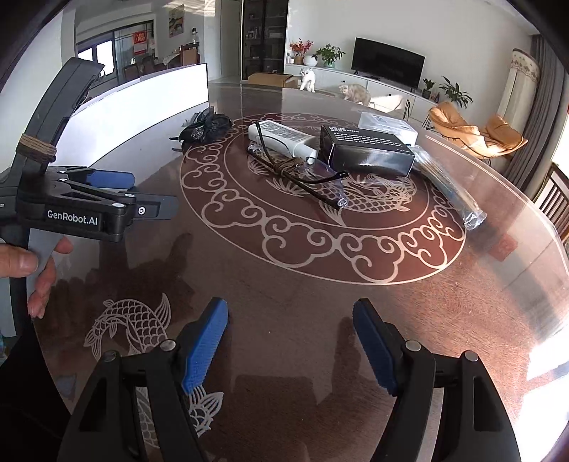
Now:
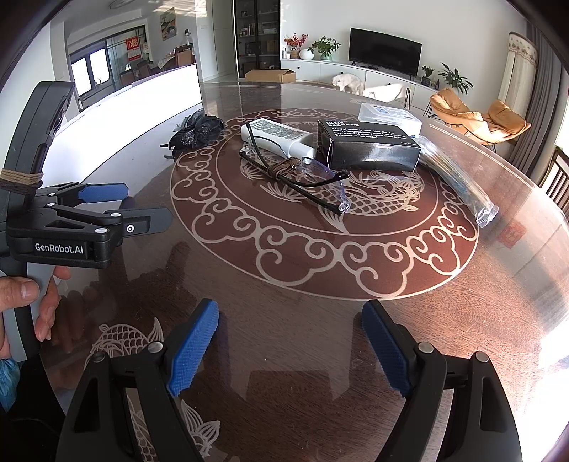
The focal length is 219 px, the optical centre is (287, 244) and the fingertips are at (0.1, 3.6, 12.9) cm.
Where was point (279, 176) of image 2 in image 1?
[284, 172]
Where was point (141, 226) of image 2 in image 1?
[152, 210]
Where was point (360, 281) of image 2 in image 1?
[355, 267]
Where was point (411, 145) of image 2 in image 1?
[406, 153]
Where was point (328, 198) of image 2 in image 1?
[327, 195]
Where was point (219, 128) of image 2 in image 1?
[228, 126]
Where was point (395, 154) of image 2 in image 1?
[391, 160]
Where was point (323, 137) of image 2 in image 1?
[326, 140]
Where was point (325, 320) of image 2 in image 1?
[324, 299]
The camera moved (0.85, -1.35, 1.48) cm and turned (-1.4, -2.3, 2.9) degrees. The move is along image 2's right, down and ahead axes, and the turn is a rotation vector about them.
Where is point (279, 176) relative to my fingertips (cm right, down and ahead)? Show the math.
In image 1: (284, 172)
Lens distortion: small
Without the rotation = (284, 172) rotated by (1.4, 2.3, -2.9) degrees = (289, 166)
Disparity in x = 289 − 279 = 10 px
Pixels from centre = 289 − 287 = 2 px
Depth = (focal length × move right − pixels from centre × move ahead) ÷ disparity = (219 × 0.85 − 2 × 1.48) ÷ 10 = (186.15 − 2.96) ÷ 10 = 183.19 ÷ 10 = 18.3 cm
Right of the camera ≈ -0.8 cm
Down from the camera ≈ -5.9 cm
From the fingertips = (right, down, depth) − fingertips = (-0.8, -5.9, 18.3) − (0.1, 3.6, 12.9) = (-0.9, -9.5, 5.4) cm
Between the fingers? no
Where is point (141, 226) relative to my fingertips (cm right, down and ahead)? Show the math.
In image 1: (152, 210)
Lens distortion: too large to triangulate
Estimated depth ≈ 11.7 cm
Right of the camera ≈ -9.3 cm
Down from the camera ≈ -1.1 cm
From the fingertips = (right, down, depth) − fingertips = (-9.3, -1.1, 11.7) − (0.1, 3.6, 12.9) = (-9.4, -4.7, -1.2) cm
Between the fingers? no
